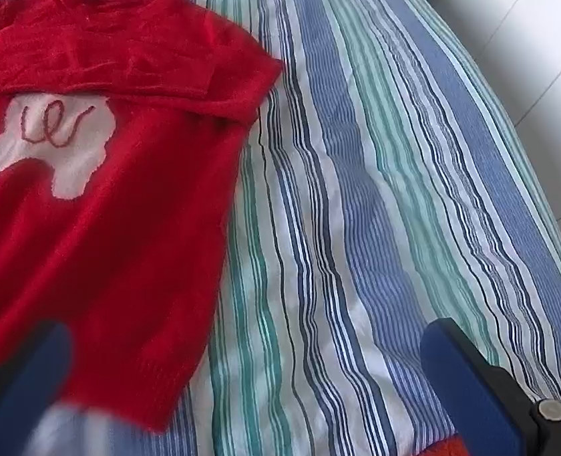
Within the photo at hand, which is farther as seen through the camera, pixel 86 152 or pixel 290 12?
pixel 290 12

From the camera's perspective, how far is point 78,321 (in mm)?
247

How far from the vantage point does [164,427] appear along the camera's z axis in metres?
0.235

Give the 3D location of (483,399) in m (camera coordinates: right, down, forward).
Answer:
(0.046, 0.039, 0.079)

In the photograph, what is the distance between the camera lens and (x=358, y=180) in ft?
1.348

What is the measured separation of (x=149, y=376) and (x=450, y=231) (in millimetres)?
319

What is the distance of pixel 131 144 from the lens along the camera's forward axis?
13.22 inches

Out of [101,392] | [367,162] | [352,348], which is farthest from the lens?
[367,162]

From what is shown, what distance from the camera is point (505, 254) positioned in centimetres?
40.2

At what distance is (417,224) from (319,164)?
11.6 cm

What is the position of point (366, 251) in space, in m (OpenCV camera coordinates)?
(0.078, 0.021, 0.366)

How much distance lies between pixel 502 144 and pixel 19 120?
578mm

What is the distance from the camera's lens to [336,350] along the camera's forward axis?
30.1cm

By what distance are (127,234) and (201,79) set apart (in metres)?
0.199

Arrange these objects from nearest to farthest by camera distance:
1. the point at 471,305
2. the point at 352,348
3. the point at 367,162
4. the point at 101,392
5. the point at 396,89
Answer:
the point at 101,392, the point at 352,348, the point at 471,305, the point at 367,162, the point at 396,89

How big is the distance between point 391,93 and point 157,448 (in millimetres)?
481

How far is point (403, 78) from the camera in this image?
0.537 meters

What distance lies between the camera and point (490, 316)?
1.152 feet

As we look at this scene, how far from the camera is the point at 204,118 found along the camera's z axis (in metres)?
0.380

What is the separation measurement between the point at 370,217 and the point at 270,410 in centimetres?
20.6

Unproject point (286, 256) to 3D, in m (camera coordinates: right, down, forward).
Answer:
(0.005, 0.023, 0.336)

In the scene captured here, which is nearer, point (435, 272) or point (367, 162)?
point (435, 272)

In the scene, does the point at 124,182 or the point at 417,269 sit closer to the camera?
the point at 124,182
